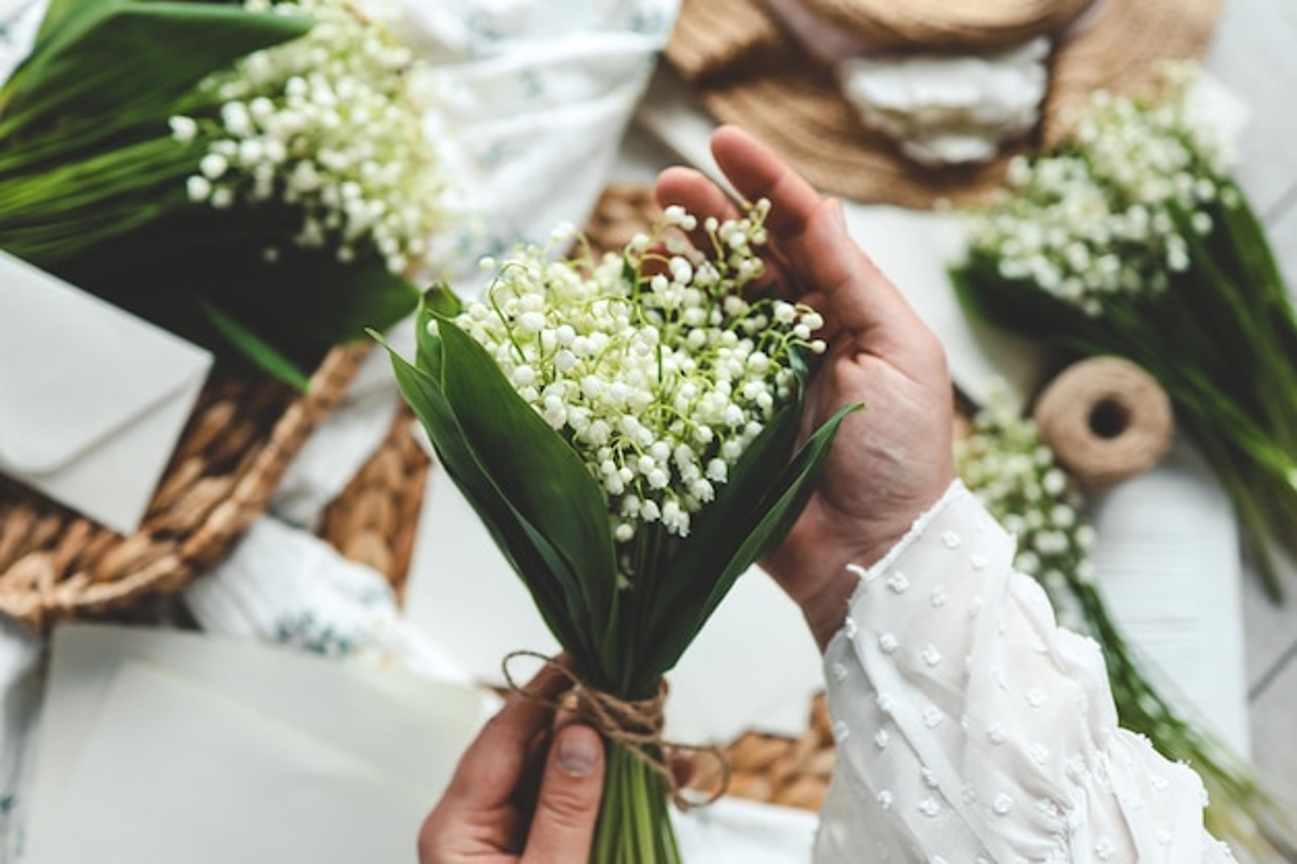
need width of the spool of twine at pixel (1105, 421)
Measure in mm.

62 mm

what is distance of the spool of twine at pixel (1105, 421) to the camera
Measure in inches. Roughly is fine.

36 in

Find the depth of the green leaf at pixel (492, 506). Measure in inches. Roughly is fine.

26 in

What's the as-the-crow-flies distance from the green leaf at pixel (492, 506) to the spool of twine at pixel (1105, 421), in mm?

373 mm

